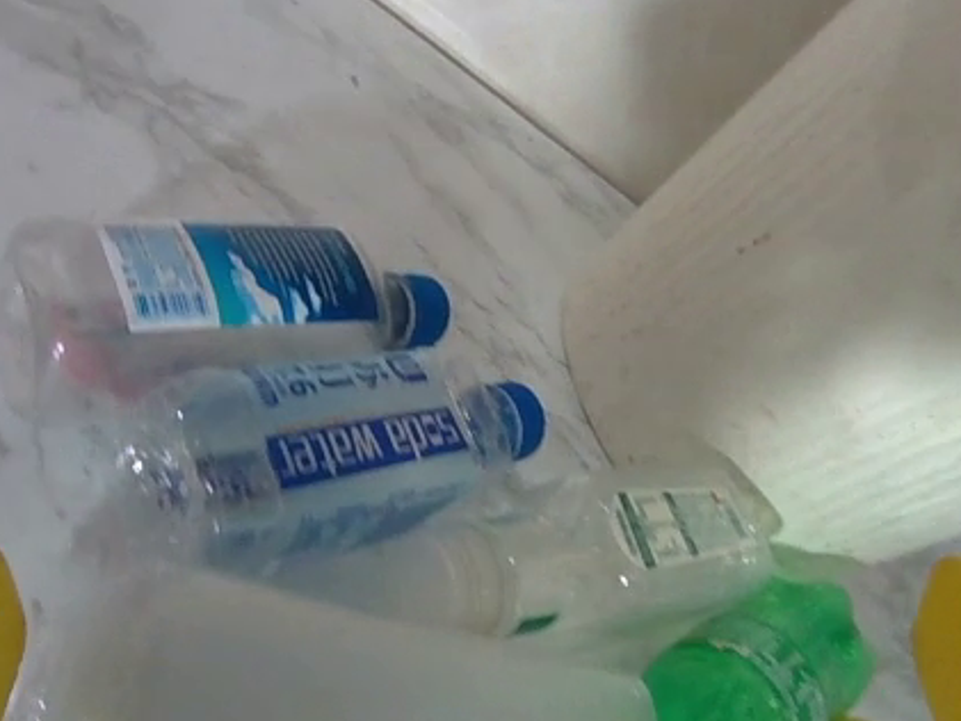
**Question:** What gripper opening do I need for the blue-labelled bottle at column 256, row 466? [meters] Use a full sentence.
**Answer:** To grasp the blue-labelled bottle at column 256, row 466, the gripper must open about 0.055 meters.

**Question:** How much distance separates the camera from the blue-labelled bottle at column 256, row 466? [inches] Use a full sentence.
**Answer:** The z-distance from the camera to the blue-labelled bottle at column 256, row 466 is 9.5 inches.

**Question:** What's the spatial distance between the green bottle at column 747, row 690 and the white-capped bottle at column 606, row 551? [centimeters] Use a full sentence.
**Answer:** As the crow flies, the green bottle at column 747, row 690 to the white-capped bottle at column 606, row 551 is 7.2 centimeters.

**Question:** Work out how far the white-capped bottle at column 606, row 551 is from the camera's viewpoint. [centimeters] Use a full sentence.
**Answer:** Measured from the camera, the white-capped bottle at column 606, row 551 is 31.5 centimeters away.

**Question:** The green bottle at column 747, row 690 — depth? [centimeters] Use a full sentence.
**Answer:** The green bottle at column 747, row 690 has a depth from the camera of 31.8 centimeters.

